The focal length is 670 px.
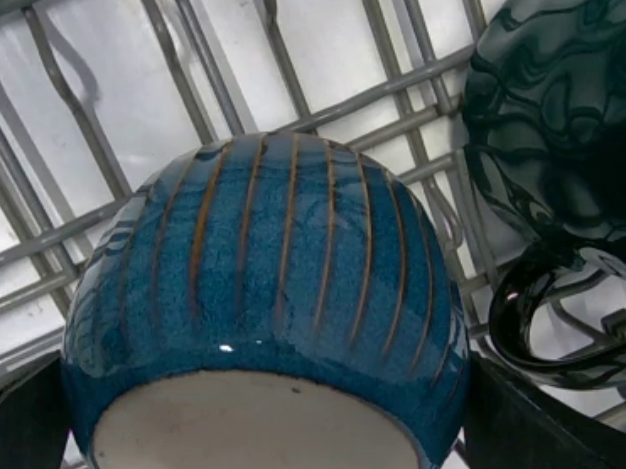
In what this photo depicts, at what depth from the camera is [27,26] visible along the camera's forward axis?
173mm

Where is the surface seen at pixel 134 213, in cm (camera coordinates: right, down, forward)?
(-3.5, -0.4, 12.9)

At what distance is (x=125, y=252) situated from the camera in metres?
0.121

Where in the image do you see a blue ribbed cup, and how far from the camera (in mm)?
[267, 291], 109 mm

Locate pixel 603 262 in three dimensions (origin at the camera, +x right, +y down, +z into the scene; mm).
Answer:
(69, 7, 161)

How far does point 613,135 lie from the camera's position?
0.140m

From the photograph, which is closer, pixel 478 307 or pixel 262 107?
pixel 262 107

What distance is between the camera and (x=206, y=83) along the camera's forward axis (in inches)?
7.37

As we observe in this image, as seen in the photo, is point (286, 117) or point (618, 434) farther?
point (286, 117)

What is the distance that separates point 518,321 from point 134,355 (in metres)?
0.125

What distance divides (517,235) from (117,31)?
13.5 cm

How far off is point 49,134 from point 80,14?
3.2 cm

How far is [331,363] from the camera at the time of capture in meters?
0.108

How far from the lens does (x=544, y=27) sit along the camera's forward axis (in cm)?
17.2

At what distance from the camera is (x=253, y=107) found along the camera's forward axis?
191 mm

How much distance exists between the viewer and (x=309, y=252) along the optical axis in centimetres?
11.4

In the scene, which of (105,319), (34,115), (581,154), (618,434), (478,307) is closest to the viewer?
(618,434)

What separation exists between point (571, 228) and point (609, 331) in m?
0.068

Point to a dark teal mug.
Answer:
[613, 71]
